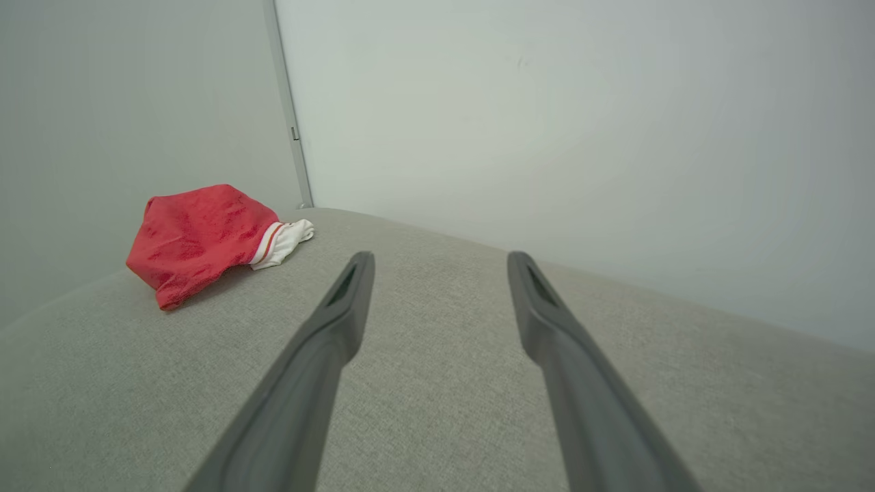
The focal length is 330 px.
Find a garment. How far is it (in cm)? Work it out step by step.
Location: (210, 231)
Opposite edges: (129, 267), (268, 208)
Apparent span = sqrt((268 - 129)^2 + (267 - 208)^2) = 151 px
Physical span ≈ 17.7 cm
Depth = focal length * physical span / apparent span = 330 * 17.7 / 151 = 38.7 cm
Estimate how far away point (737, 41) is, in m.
0.394
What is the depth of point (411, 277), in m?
0.398
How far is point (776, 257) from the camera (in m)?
0.442
